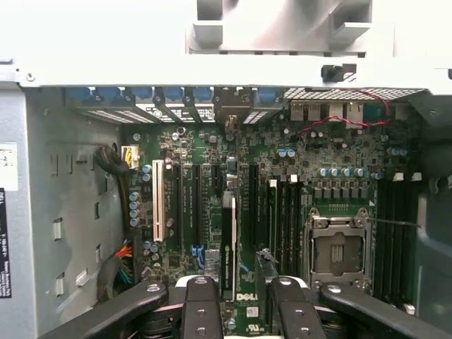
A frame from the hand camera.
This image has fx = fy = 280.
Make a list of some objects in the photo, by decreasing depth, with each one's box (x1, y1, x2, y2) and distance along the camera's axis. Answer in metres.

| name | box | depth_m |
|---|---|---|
| green computer motherboard | [125, 110, 419, 335] | 0.305 |
| multicolored cable bundle | [116, 240, 133, 285] | 0.271 |

